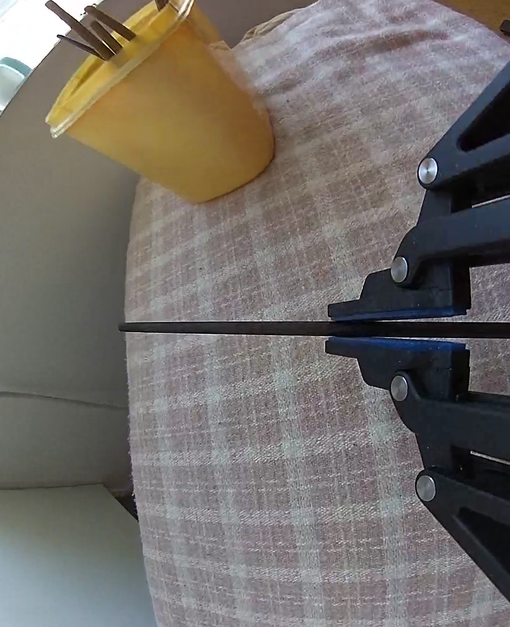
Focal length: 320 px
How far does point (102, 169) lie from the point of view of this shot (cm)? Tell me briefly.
33.4 cm from the camera.
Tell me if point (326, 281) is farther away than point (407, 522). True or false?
true
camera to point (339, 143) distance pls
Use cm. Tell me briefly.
The depth is 20.1 cm.
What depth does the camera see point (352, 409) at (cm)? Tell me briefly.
Approximately 15.7 cm.
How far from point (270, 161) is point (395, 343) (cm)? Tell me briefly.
About 19.5 cm apart.
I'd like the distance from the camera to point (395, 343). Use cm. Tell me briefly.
Depth: 8.3 cm.
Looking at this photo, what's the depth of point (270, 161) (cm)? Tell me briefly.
22.9 cm.
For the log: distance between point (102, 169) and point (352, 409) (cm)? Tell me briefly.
I'd say 37.4 cm.
